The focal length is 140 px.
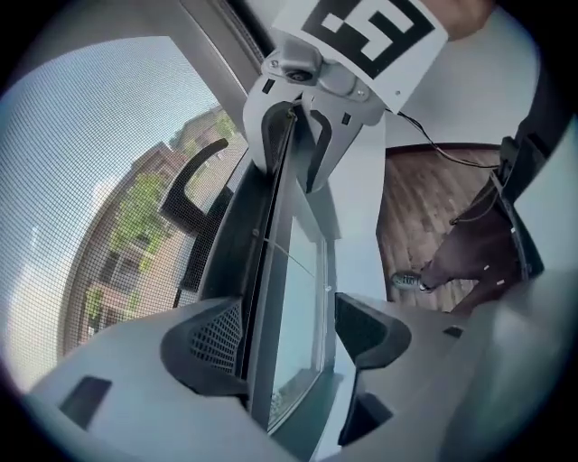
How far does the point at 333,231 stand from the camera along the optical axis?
0.866 metres

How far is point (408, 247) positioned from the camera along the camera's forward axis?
85.3 centimetres

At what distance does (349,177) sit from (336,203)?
0.166m

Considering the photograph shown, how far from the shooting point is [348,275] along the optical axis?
32.57 inches

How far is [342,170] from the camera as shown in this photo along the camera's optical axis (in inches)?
18.62

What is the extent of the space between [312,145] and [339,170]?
5.72 inches

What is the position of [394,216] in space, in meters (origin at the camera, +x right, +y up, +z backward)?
(0.943, 0.125, -1.037)

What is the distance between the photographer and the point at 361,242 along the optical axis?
0.891 meters

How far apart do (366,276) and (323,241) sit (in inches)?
14.59

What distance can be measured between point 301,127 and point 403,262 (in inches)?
42.82

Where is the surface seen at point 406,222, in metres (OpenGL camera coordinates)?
(1.010, 0.066, -0.951)

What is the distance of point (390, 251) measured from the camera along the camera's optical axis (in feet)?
3.016

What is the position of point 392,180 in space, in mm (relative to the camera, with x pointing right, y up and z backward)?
(1120, 540, -1215)

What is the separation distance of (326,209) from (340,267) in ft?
1.406

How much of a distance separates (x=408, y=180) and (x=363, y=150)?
1.281m

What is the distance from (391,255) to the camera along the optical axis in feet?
2.951

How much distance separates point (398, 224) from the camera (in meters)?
0.983

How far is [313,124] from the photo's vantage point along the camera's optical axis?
1.150 ft
